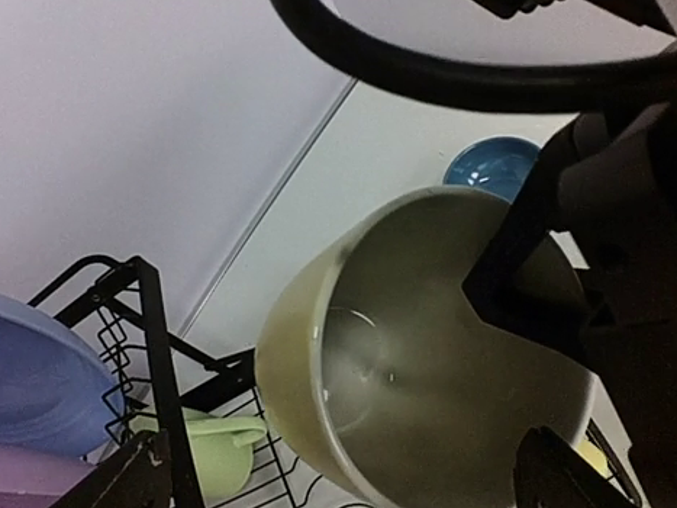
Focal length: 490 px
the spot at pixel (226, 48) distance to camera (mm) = 564
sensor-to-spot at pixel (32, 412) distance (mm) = 269
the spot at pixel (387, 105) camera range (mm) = 663
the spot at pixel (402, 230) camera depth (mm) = 128
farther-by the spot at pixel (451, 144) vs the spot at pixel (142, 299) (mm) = 290
